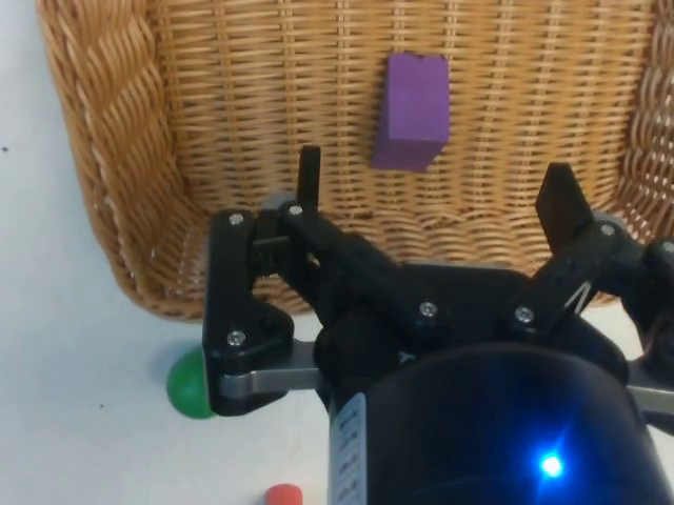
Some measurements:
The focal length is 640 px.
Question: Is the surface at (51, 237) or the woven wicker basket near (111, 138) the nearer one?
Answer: The woven wicker basket near (111, 138).

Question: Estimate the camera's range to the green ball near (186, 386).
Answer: 14.9 inches.

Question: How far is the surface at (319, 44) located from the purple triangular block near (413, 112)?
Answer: 2.1 inches.

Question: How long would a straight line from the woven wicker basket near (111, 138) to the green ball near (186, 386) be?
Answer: 6.6 inches.

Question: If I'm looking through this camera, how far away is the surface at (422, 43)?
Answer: 12.0 inches.

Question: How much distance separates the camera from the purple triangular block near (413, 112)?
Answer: 11.7 inches.

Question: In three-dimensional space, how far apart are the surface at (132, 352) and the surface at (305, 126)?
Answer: 7.4 inches.

